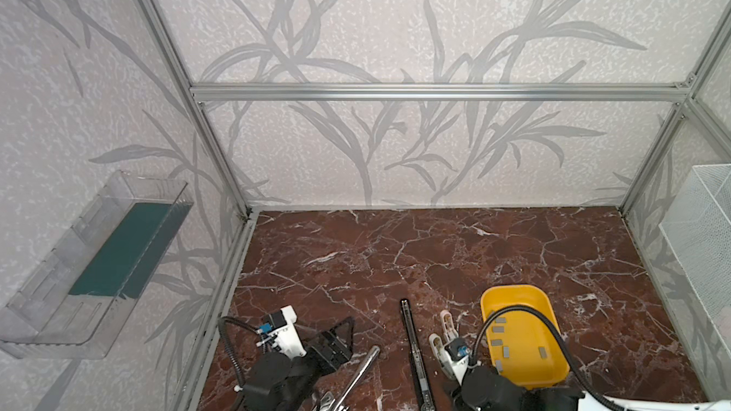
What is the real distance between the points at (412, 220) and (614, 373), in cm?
66.2
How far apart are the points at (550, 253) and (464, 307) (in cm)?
31.2
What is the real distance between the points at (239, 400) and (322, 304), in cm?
45.0
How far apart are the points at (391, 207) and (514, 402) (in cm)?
80.2
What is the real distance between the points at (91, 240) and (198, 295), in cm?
36.2
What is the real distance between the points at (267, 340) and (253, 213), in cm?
69.9
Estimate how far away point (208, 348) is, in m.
0.970
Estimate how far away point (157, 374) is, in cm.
87.9
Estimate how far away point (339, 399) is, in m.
0.861
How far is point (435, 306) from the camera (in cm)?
102.5
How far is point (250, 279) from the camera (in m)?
1.074
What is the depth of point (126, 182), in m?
0.776
